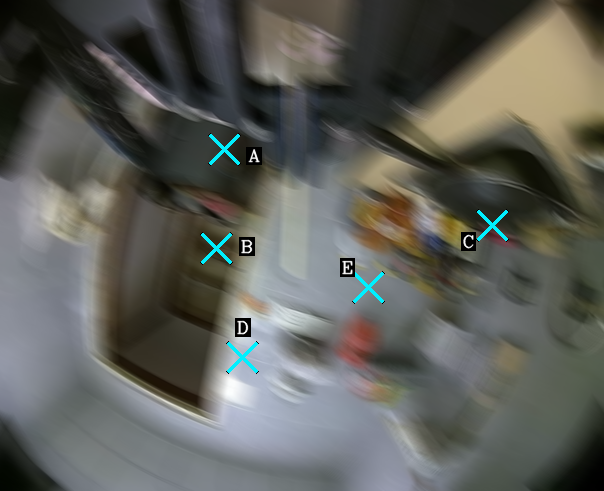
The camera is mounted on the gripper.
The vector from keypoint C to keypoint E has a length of 50.0 cm.
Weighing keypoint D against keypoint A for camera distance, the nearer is keypoint D.
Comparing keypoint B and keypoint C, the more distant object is keypoint B.
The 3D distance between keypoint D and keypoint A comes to 100.0 cm.
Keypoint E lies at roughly 79.7 cm from the camera.
